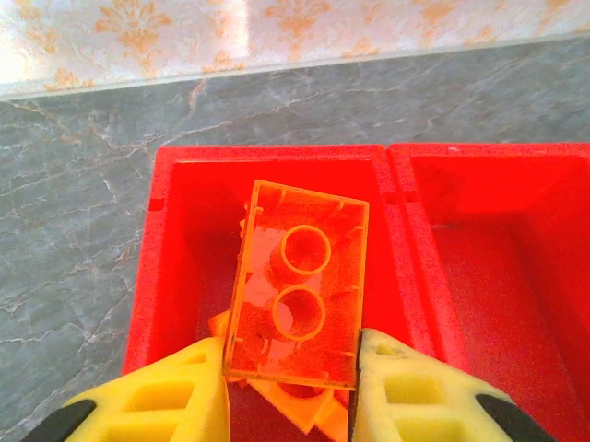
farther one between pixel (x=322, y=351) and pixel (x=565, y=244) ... Pixel (x=565, y=244)
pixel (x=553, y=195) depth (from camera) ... 21.6cm
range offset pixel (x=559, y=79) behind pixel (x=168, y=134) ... 6.4cm
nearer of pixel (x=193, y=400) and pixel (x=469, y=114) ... Pixel (x=193, y=400)
